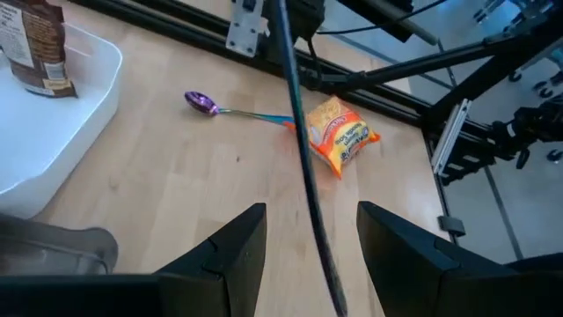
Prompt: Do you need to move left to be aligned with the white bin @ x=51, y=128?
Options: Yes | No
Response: Yes

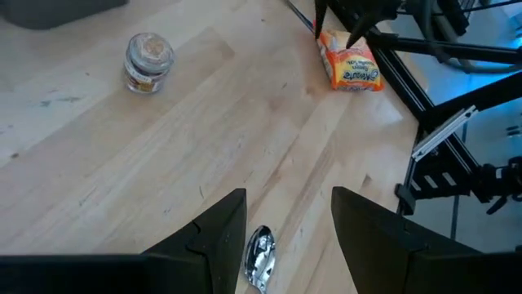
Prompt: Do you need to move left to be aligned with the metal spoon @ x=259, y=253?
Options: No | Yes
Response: Yes

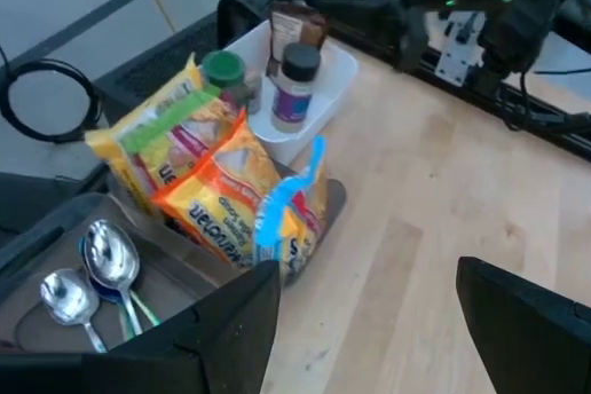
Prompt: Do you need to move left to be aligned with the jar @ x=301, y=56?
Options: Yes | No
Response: Yes

